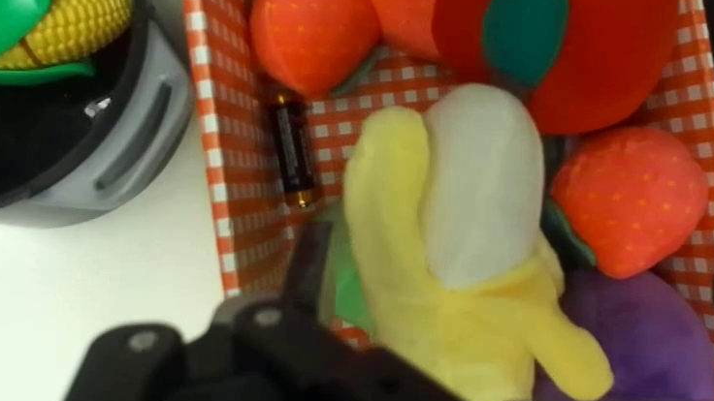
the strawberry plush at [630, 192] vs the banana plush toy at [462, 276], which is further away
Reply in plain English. Seen from the camera, of the strawberry plush at [630, 192] and the banana plush toy at [462, 276] the further one is the strawberry plush.
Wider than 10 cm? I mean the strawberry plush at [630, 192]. Nope.
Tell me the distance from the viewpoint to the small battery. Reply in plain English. The depth of the small battery is 30 cm.
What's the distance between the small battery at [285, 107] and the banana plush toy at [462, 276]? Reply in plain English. The straight-line distance between the small battery at [285, 107] and the banana plush toy at [462, 276] is 13 cm.
